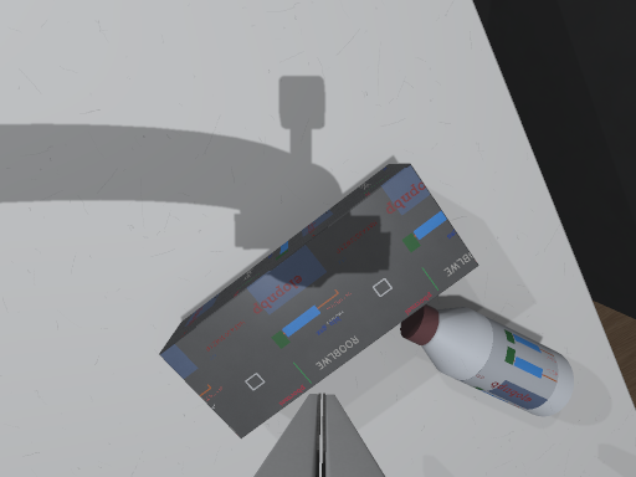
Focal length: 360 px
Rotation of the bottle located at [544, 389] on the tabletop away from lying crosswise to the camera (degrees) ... 27
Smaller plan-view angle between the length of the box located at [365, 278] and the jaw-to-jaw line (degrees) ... 38
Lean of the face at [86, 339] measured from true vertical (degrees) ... 90
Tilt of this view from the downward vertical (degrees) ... 12
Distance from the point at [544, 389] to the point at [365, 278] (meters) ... 0.157
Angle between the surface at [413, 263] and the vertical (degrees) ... 90
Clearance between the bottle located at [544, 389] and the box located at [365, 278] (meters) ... 0.010
